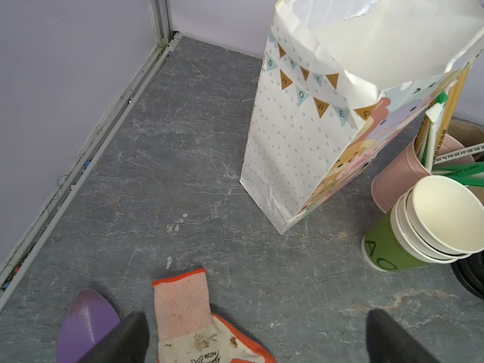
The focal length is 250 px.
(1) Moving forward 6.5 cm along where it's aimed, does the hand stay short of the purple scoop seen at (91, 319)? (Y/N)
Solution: Y
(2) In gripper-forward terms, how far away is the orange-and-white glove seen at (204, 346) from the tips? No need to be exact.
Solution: about 12 cm
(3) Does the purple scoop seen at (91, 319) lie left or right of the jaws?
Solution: left
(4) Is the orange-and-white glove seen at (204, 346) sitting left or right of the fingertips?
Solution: left
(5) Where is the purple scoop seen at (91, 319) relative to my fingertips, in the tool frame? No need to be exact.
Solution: left: 19 cm; down: 18 cm; forward: 13 cm
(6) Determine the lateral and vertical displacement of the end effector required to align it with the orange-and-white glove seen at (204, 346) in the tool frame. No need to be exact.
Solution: left: 5 cm; down: 20 cm
